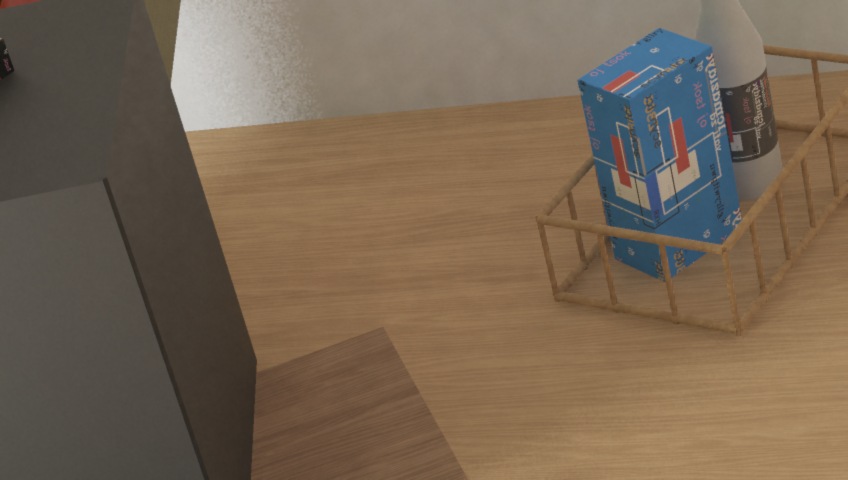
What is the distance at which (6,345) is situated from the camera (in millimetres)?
1726

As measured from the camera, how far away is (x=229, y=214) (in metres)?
2.31

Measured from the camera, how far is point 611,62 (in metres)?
2.02

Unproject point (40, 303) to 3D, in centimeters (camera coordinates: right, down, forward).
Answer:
(-26.5, 4.4, 170.8)

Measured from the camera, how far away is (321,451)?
6.477ft

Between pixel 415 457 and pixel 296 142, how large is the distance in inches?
21.03

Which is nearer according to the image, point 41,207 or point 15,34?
point 41,207

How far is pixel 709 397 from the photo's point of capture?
6.318 ft

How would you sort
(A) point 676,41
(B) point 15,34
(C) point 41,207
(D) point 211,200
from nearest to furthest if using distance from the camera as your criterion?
(C) point 41,207 < (B) point 15,34 < (A) point 676,41 < (D) point 211,200

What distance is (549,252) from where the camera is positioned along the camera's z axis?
2.05 meters

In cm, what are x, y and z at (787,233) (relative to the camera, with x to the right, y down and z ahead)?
(29.8, -0.5, 202.6)

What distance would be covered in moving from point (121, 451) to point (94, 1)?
1.155ft

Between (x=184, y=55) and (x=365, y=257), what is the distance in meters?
0.34

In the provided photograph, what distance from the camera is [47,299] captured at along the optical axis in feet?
5.60

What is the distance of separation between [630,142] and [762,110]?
0.528 ft

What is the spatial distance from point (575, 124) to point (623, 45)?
3.41 inches

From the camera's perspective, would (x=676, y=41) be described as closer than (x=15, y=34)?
No

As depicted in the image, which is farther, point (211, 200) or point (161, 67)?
point (211, 200)

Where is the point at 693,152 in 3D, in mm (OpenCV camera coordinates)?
(222, -72, 2036)

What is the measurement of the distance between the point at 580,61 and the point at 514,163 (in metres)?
0.13

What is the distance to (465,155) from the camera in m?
2.30

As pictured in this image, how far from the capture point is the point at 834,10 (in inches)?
88.57

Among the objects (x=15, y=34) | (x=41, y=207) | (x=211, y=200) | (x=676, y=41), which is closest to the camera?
(x=41, y=207)
